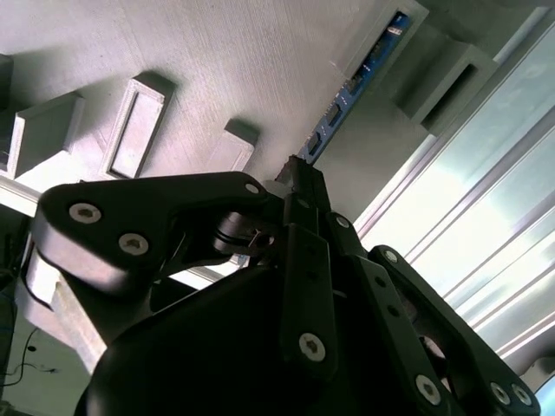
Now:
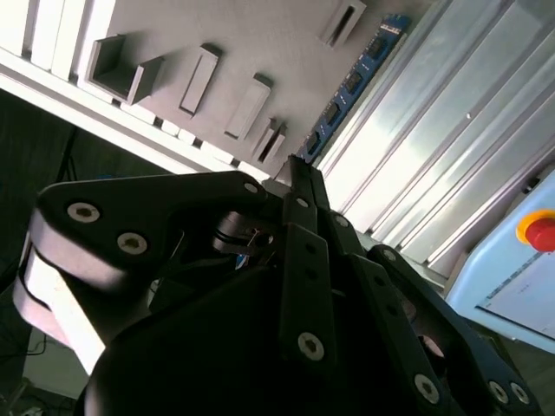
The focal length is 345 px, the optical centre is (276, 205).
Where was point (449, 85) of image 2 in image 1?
[540, 136]
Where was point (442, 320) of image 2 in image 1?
on the gripper
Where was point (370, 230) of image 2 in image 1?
hidden
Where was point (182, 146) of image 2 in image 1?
hidden
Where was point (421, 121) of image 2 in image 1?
[489, 188]
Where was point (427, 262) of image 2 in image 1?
hidden
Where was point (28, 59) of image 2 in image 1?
out of view
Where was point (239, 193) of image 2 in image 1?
on the gripper
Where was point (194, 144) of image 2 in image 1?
hidden
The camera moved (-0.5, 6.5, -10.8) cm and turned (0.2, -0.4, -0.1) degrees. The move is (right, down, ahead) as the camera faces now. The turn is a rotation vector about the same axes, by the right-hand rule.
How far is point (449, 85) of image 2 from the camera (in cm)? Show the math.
In image 1: (540, 136)
Lens distortion: small
Without the rotation = (540, 136) rotated by (-0.2, 0.4, 0.1) degrees = (544, 137)
Disparity in x = 544 - 449 = 95 px
Pixels from centre = 544 - 276 = 268 px
Depth = (focal length * move right - pixels from centre * move ahead) / disparity = (345 * (-0.5) - 268 * (-10.8)) / 95 = (-172.5 - (-2894.4)) / 95 = 2721.9 / 95 = 28.7 cm
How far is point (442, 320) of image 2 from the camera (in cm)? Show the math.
In image 1: it moves with the camera, so can't triangulate
Estimated depth: about 10.3 cm
